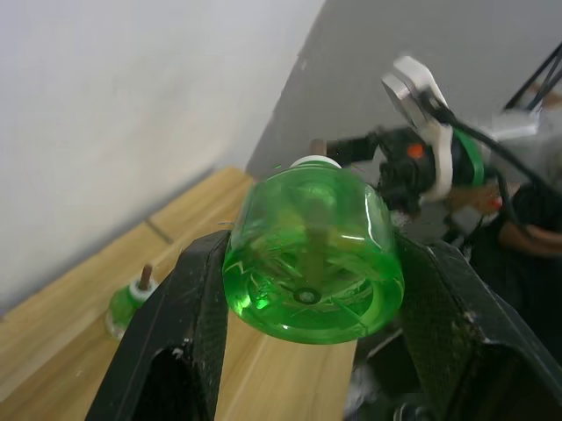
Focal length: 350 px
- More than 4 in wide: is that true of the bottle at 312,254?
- nope
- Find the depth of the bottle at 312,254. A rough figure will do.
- 8 cm
